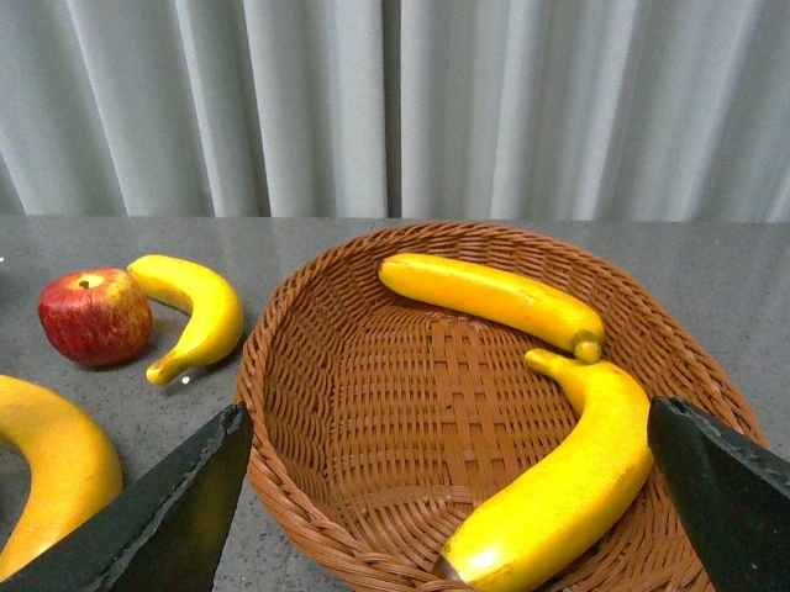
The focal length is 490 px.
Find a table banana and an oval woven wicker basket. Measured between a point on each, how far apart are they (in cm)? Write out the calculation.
Table banana: at (495, 295), depth: about 37.2 cm
Oval woven wicker basket: at (399, 410), depth: about 31.2 cm
Difference in the image plane: about 10.4 cm
Depth difference = 37.2 - 31.2 = 6.0 cm
Total distance = sqrt(difference in the image plane^2 + depth difference^2) = sqrt(10.4^2 + 6.0^2) = 12.0 cm
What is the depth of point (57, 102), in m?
0.610
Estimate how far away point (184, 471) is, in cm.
7.7
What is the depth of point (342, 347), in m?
0.363
